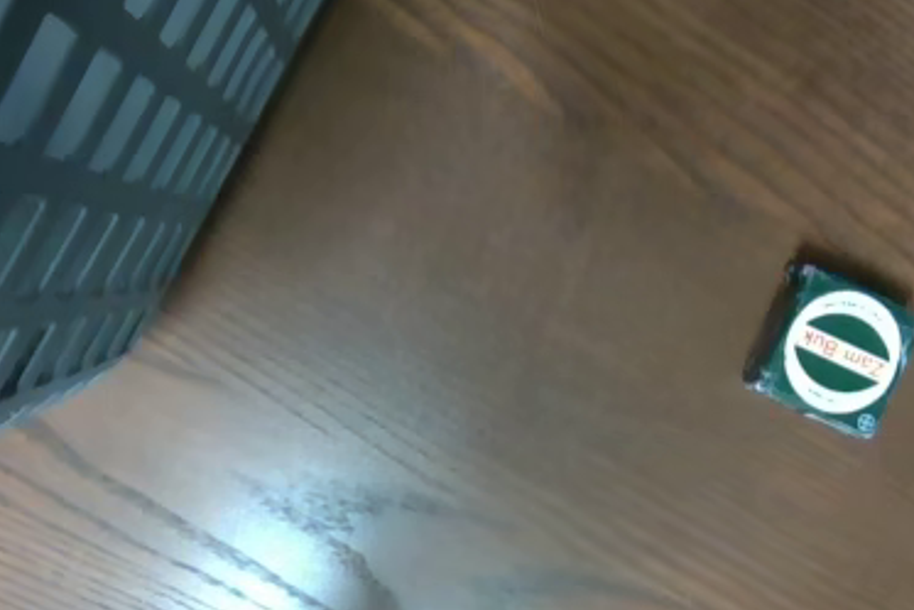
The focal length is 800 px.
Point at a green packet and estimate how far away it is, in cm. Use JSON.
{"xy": [831, 358], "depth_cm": 36.2}
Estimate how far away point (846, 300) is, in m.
0.358
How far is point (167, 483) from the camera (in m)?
0.370
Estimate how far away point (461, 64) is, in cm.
35.9
